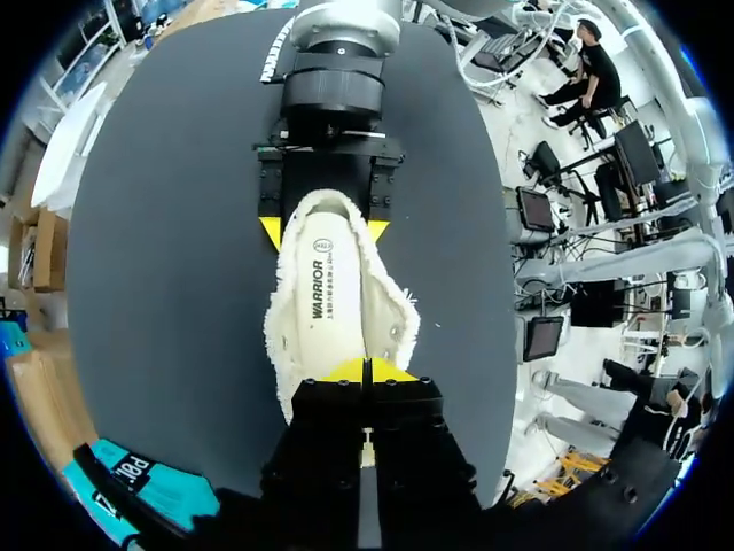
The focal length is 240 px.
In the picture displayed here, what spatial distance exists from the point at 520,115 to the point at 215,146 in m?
2.338

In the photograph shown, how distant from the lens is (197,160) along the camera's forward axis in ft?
0.691

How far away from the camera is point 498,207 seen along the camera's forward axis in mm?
303

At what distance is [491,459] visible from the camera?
265 mm

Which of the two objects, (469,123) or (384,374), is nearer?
(384,374)

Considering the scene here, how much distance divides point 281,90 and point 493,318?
1.353ft

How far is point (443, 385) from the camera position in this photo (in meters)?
0.255

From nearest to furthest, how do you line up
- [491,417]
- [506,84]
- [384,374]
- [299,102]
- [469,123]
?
[384,374] < [299,102] < [491,417] < [469,123] < [506,84]

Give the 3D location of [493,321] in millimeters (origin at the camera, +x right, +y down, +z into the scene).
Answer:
(162, 68, 281)

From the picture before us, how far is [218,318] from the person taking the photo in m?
0.205

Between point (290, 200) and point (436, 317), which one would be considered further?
point (436, 317)

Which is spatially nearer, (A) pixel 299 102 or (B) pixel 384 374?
(B) pixel 384 374

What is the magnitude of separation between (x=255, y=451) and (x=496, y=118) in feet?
6.967

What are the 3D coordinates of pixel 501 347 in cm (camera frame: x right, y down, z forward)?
(17.9, 10.5, 28.1)

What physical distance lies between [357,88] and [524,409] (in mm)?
1912

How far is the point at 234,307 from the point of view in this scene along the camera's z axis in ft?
0.693

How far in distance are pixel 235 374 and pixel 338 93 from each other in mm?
260

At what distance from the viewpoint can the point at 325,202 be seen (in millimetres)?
203

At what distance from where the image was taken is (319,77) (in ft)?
0.385

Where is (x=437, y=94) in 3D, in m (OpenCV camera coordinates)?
(0.109, -0.279, 0.302)

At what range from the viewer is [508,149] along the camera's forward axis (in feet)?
4.548

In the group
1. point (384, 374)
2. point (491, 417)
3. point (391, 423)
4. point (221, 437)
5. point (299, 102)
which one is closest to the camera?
point (391, 423)

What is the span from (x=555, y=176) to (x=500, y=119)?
612mm
